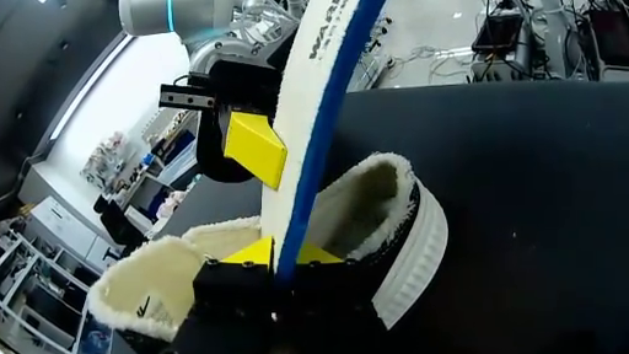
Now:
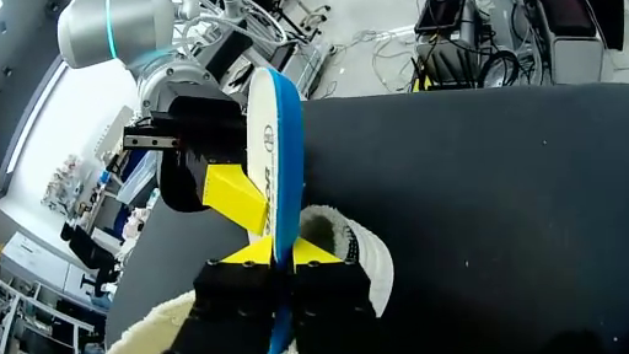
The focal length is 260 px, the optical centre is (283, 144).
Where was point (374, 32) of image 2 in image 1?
[432, 49]
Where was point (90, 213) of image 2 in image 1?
[127, 191]
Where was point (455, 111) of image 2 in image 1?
[505, 98]
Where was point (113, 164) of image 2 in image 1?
[159, 147]
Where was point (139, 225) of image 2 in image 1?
[175, 206]
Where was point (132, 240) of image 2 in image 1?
[165, 219]
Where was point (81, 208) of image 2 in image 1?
[119, 185]
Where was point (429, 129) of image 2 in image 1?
[481, 114]
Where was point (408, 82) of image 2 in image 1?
hidden
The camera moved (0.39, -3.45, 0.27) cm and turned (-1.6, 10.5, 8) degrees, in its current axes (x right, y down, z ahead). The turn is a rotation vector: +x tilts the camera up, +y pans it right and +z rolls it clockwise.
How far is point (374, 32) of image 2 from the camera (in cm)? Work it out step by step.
Match in image 1: (432, 49)
Lens distortion: too large to triangulate
Estimated depth ~ 173.5 cm
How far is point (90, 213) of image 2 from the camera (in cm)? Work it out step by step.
Match in image 1: (127, 191)
Lens distortion: too large to triangulate
Estimated depth ~ 334.3 cm
